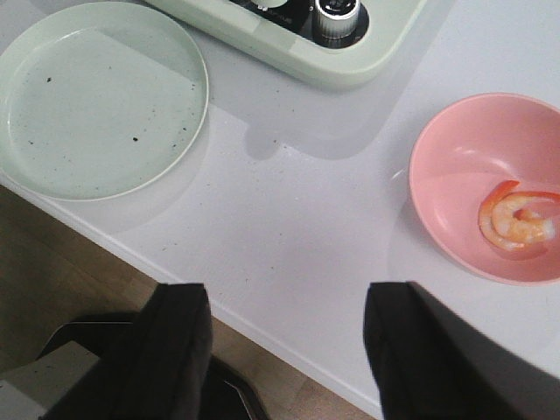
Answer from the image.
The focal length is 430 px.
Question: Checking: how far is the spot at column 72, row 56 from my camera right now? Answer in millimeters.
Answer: 385 millimeters

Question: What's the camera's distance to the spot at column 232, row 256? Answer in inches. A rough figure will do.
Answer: 13 inches

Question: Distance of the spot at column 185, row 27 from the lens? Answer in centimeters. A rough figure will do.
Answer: 39 centimeters

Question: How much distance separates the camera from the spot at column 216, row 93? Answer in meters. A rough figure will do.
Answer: 0.38 meters

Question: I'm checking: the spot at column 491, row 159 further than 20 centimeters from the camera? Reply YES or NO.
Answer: YES

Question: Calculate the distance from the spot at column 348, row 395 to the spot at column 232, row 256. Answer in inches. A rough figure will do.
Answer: 5 inches

